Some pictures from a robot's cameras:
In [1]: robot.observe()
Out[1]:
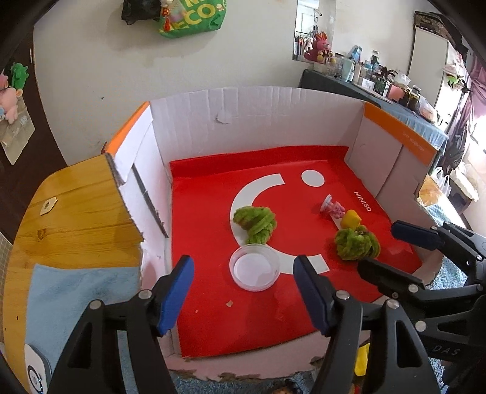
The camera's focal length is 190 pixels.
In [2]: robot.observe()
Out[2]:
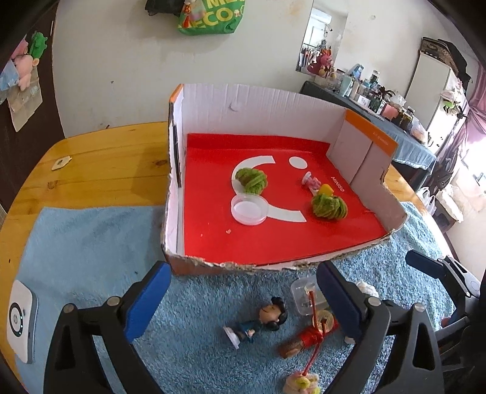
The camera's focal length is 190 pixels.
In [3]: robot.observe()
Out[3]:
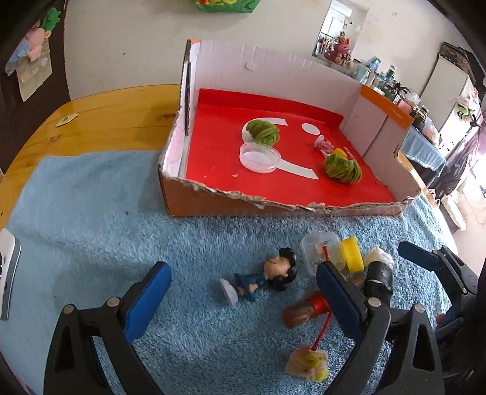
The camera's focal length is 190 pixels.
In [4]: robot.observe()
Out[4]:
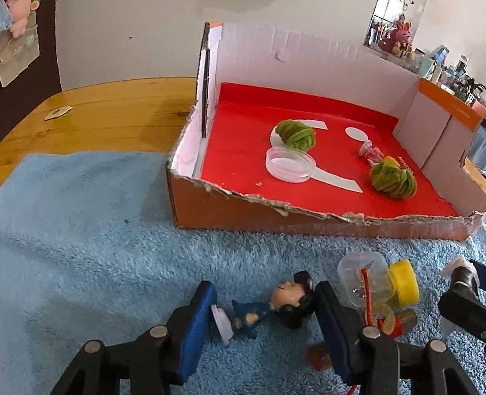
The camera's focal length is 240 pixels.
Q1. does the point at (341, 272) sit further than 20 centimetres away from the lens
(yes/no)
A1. no

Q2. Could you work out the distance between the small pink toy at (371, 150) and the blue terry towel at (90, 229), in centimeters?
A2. Somewhere around 26.8 centimetres.

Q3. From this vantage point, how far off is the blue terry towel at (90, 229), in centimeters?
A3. Around 14.2 centimetres.

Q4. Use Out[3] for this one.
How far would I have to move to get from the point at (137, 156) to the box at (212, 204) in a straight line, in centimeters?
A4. That's roughly 11.8 centimetres.

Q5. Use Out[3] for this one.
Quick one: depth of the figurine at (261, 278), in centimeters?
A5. The figurine at (261, 278) sits about 11.0 centimetres away.

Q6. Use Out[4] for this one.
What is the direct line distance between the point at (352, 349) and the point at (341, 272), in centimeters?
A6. roughly 7.6 centimetres

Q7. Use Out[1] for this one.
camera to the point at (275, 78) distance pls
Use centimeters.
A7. Around 98.4 centimetres.

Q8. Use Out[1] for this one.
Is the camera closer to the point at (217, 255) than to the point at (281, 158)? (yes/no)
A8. yes

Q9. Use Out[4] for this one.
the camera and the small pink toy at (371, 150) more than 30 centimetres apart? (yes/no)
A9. no

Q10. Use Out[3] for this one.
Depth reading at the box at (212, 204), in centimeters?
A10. The depth is 11.7 centimetres.

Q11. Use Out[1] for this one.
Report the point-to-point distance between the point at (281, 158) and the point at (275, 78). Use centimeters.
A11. Estimated: 109.8 centimetres.

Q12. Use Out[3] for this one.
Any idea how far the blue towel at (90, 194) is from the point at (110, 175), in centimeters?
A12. My estimate is 2.9 centimetres.

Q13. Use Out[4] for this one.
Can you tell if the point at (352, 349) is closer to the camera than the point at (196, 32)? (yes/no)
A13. yes

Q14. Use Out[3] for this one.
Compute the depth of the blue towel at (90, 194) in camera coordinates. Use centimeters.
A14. Looks like 13.2 centimetres.

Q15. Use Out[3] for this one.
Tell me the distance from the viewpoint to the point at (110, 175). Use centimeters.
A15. 14.8 centimetres, roughly.

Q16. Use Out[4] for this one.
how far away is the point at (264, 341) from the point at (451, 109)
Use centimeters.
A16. Around 31.0 centimetres, point to point.

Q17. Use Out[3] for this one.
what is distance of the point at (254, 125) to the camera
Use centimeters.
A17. Roughly 19.4 centimetres.

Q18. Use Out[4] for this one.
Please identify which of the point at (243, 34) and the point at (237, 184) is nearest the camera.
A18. The point at (237, 184) is closer.

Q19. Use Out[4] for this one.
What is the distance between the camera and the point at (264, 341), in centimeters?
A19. 10.4 centimetres, roughly.

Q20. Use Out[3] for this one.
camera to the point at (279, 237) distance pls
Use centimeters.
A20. Around 14.5 centimetres.

